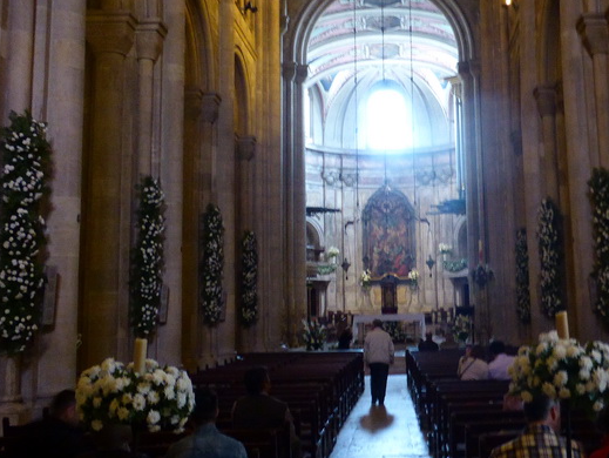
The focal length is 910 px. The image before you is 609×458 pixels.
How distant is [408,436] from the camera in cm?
1367

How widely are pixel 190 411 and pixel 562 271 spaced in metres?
13.7

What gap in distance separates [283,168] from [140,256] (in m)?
17.3

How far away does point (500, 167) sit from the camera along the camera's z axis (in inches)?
1035

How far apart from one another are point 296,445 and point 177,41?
9865 millimetres

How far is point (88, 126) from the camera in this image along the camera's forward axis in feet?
58.0

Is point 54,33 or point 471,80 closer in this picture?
point 54,33

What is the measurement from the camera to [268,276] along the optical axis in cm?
2713

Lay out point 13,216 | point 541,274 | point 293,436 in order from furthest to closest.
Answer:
point 541,274 > point 13,216 > point 293,436

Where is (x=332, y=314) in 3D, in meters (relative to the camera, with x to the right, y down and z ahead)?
(1.41, 4.07, 44.29)

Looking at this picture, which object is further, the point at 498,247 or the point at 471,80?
the point at 471,80

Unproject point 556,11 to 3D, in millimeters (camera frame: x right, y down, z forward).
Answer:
(5658, -4895, 19758)

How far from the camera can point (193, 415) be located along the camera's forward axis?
6.45m

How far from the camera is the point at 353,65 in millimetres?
51441

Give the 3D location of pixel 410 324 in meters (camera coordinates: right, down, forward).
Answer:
(4.67, 4.21, 40.12)

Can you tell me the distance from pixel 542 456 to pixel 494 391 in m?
6.54

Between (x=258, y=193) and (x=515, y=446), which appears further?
(x=258, y=193)

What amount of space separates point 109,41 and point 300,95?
59.4 ft

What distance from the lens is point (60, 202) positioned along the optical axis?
1106cm

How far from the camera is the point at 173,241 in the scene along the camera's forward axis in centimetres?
1632

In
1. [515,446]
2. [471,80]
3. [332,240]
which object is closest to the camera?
[515,446]

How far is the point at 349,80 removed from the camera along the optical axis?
5302cm

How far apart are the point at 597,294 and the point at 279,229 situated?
14.8m
